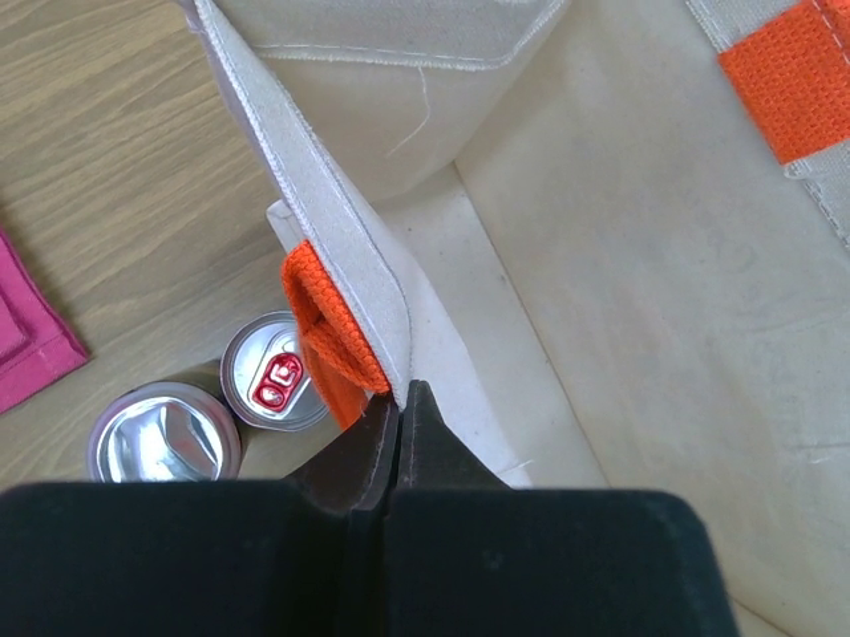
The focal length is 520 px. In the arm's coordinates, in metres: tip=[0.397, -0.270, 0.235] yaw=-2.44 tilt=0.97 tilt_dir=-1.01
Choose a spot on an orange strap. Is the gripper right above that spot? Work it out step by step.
Orange strap: pixel (789, 69)
Spot straight below the gripper: (357, 376)
Gap right in the image ≈ 0.107 m
Gap up in the image ≈ 0.091 m
Image right, in the arm's axes = (cos(yaw), sin(yaw)) = (cos(-2.44), sin(-2.44)) = (-0.764, -0.645)
Image up, in the arm's axes = (-sin(yaw), cos(yaw)) = (0.645, -0.764)
Move = gap right · image right + gap up · image up = 0.107 · (-0.764, -0.645) + 0.091 · (0.645, -0.764) = (-0.023, -0.139) m
Target = tip + move = (0.397, -0.270) + (-0.023, -0.139) = (0.374, -0.409) m
Distance to move = √((-0.023)² + (-0.139)²) = 0.141 m
Lined up (within 0.02 m)? 0.141 ≥ 0.02, so no
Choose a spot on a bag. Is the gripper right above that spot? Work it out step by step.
Bag: pixel (678, 271)
Spot straight below the gripper: (357, 376)
Gap right in the image ≈ 0.134 m
Gap up in the image ≈ 0.049 m
Image right, in the arm's axes = (cos(yaw), sin(yaw)) = (cos(-2.44), sin(-2.44)) = (-0.764, -0.645)
Image up, in the arm's axes = (-sin(yaw), cos(yaw)) = (0.645, -0.764)
Move = gap right · image right + gap up · image up = 0.134 · (-0.764, -0.645) + 0.049 · (0.645, -0.764) = (-0.071, -0.124) m
Target = tip + move = (0.397, -0.270) + (-0.071, -0.124) = (0.326, -0.394) m
Distance to move = √((-0.071)² + (-0.124)²) = 0.143 m
Lined up (within 0.02 m)? 0.143 ≥ 0.02, so no
